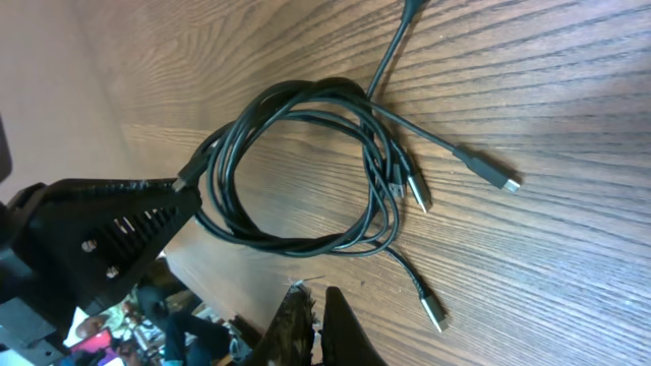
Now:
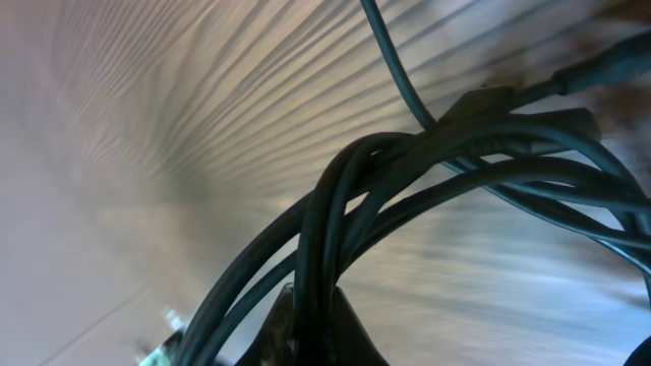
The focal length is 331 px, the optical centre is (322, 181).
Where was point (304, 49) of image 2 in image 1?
[387, 22]
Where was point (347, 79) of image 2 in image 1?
[411, 51]
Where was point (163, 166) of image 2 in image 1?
[220, 92]
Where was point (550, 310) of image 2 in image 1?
[502, 253]
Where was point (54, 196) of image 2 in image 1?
[89, 101]
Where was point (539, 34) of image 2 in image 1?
[548, 49]
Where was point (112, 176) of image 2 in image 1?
[160, 94]
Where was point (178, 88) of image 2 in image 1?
[266, 28]
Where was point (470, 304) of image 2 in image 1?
[446, 245]
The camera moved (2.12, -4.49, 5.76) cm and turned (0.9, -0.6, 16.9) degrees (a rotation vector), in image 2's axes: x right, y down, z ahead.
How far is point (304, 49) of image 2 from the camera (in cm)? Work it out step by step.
Same point in image 1: (387, 22)
Lens distortion: small
Without the rotation = (387, 22) rotated by (-0.9, 0.6, -16.9) degrees = (342, 16)
Shift in x = 342 − 304 = 38 px
Pixels from centre = 342 − 322 = 20 px
Depth = (focal length × move right − pixels from centre × move ahead) ÷ shift = (331 × 2.12 − 20 × 5.76) ÷ 38 = (701.72 − 115.2) ÷ 38 = 586.52 ÷ 38 = 15.4 cm
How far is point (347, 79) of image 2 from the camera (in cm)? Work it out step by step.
Same point in image 1: (411, 51)
Lens distortion: small
Without the rotation = (411, 51) rotated by (-0.9, 0.6, -16.9) degrees = (373, 36)
Shift in y = 36 − 79 = -43 px
Pixels from centre = 36 − 181 = -145 px
Depth = (focal length × move down − pixels from centre × move ahead) ÷ shift = (331 × (-4.49) − (-145) × 5.76) ÷ (-43) = (-1486.19 − (-835.2)) ÷ (-43) = -650.99 ÷ (-43) = 15.1 cm
